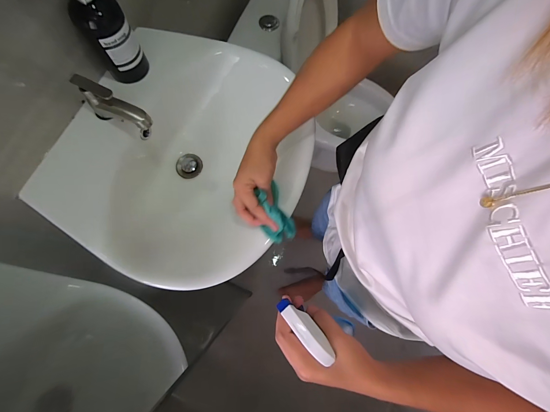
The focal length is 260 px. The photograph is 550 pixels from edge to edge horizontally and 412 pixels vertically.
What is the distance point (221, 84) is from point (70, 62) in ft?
0.87

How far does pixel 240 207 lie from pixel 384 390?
12.01 inches

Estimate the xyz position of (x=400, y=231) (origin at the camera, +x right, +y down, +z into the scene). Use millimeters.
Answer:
(108, 22, 225)

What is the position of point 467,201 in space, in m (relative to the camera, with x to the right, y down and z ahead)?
(0.133, -0.003, 0.180)

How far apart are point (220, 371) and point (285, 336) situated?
1.49 metres

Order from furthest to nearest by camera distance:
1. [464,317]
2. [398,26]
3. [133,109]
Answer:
[133,109]
[398,26]
[464,317]

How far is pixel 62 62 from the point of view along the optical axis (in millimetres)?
456

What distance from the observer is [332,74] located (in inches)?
14.35

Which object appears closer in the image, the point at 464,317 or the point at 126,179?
the point at 464,317

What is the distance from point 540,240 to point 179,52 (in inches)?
23.58

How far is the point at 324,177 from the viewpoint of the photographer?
4.670 ft

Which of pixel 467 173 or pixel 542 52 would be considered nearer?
pixel 542 52

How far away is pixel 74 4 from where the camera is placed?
0.38 m

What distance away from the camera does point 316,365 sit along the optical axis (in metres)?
0.30

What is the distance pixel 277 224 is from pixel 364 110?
3.076 feet

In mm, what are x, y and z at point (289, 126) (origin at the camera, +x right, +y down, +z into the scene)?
(22, -125, 407)

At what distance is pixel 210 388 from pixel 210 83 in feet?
5.26

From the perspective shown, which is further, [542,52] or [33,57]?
[33,57]

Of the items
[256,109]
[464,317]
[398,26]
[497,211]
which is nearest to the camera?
[497,211]

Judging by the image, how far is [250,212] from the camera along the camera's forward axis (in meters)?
0.42

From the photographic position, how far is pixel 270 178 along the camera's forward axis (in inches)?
16.60

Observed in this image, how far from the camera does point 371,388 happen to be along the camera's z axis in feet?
1.01

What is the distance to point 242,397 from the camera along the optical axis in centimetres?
145.9
